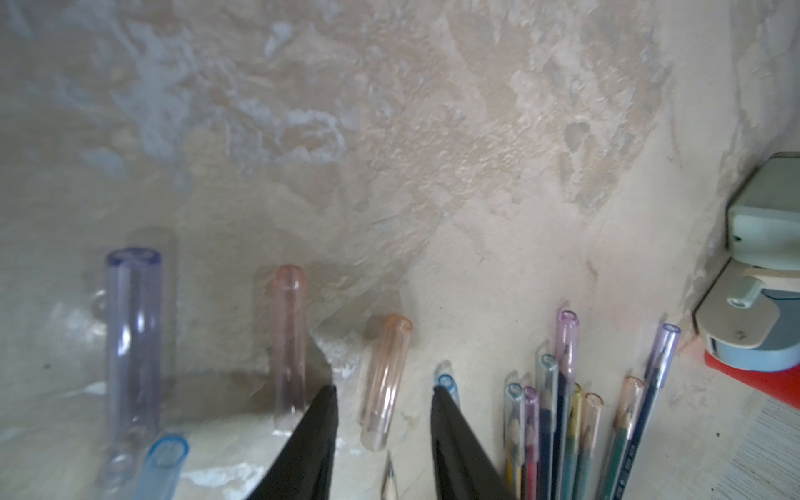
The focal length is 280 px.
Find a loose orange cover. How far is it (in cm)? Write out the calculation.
Position in the image: (390, 368)
Edge pixels: (367, 449), (398, 314)
Span in pixels = sqrt((398 - 367)^2 + (449 - 314)^2) = 139 px
Actual span ≈ 5.3 cm
Distance = focal length * actual span / span in pixels = 280 * 5.3 / 139 = 10.7 cm
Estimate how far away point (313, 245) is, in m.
0.085
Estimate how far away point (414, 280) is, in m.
0.102
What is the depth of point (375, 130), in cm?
8.5
